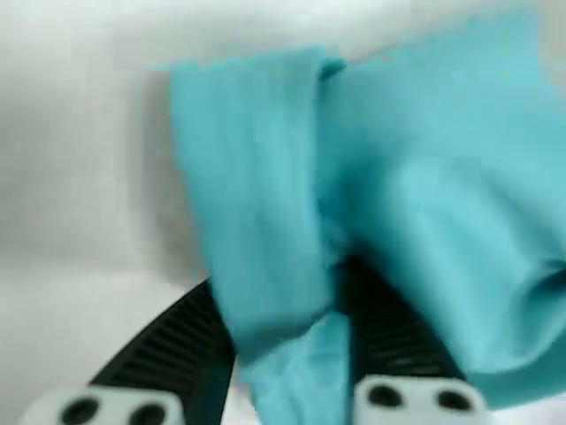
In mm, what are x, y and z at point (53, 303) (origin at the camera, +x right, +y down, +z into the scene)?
(-66, 26, 116)

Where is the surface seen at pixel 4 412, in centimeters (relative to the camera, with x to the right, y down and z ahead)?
(-9.9, 7.1, 14.1)

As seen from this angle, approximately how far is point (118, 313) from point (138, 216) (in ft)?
0.121

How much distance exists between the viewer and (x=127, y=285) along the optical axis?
0.117 m

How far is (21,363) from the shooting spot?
0.417ft

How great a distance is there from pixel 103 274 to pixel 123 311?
14mm

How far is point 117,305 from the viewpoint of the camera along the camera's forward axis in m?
0.121

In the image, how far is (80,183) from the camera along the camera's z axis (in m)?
0.098

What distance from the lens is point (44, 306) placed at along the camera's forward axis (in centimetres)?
11.7

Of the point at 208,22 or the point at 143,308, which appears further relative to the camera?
the point at 143,308

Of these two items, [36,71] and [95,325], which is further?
[95,325]

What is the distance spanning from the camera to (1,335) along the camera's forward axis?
0.392 ft

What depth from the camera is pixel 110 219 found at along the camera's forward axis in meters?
0.104

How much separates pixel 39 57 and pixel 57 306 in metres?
0.070

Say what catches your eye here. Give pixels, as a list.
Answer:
- teal shirt (424, 168)

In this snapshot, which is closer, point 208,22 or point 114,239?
point 208,22

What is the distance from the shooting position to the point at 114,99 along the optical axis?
0.089 metres
